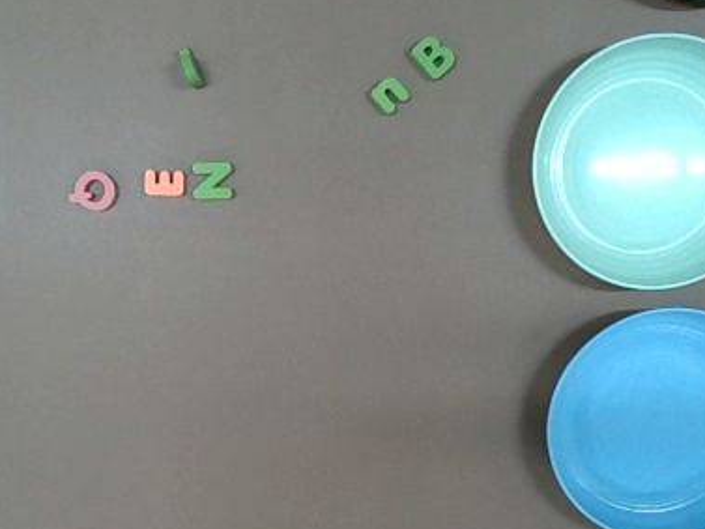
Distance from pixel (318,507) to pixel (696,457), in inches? roughly 12.8 in
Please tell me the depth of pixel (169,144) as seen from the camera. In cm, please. roughly 59.5 cm
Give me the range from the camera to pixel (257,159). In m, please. roughly 0.602 m
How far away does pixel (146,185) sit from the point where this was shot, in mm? roughly 590 mm
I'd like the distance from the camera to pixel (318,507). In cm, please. roughly 62.0 cm
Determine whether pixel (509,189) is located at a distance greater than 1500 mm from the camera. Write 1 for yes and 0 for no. 0
